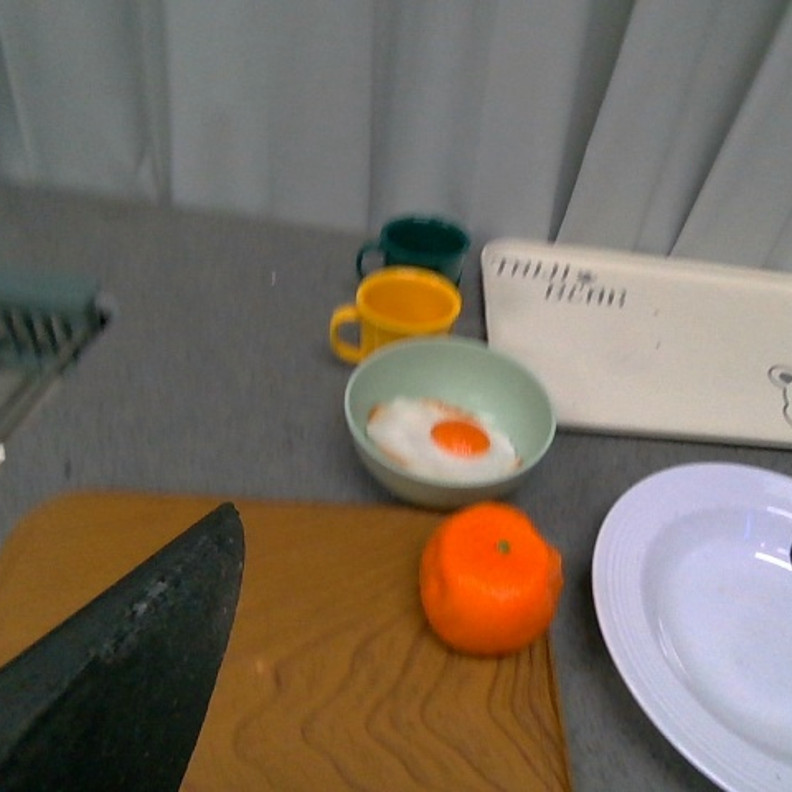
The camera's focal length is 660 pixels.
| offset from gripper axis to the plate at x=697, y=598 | right: 0.14 metres, then down: 0.23 metres |
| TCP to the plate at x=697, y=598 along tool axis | 0.20 metres |
